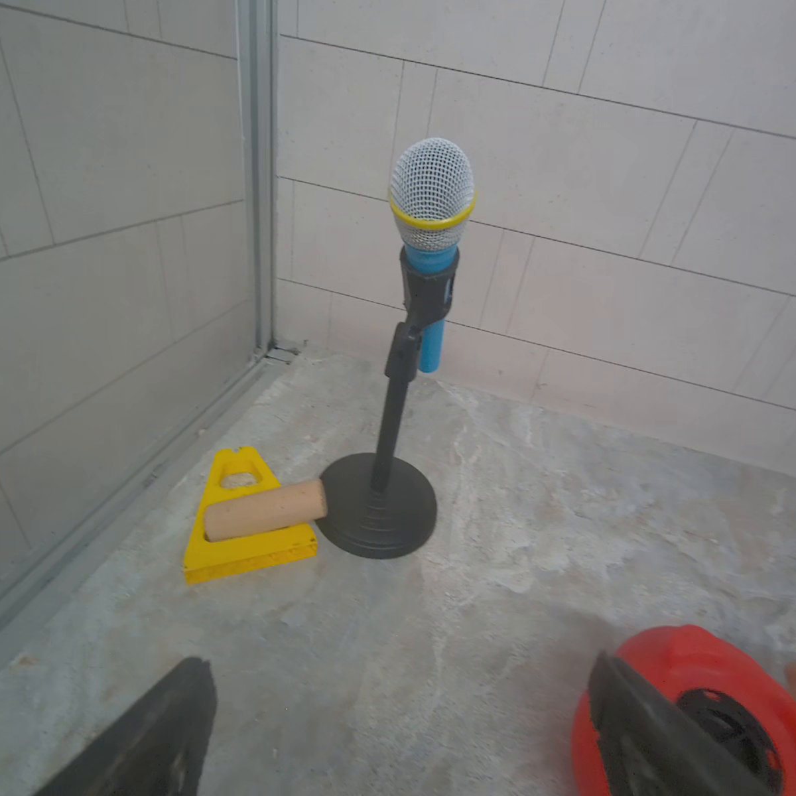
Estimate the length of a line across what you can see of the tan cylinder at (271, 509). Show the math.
Physical span: about 8.8 cm
Opposite edges: (203, 527), (324, 497)
Span in pixels = sqrt((324 - 203)^2 + (527 - 497)^2) = 125 px
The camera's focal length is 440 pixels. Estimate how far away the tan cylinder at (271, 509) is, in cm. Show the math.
Distance from the camera = focal length * physical span / span in pixels = 440 * 8.8 / 125 = 31.0 cm
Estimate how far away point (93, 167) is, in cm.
32.7
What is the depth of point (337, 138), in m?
0.521
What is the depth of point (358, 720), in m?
0.261
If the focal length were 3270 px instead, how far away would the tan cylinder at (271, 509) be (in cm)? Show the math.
Distance from the camera = focal length * physical span / span in pixels = 3270 * 8.8 / 125 = 230.2 cm
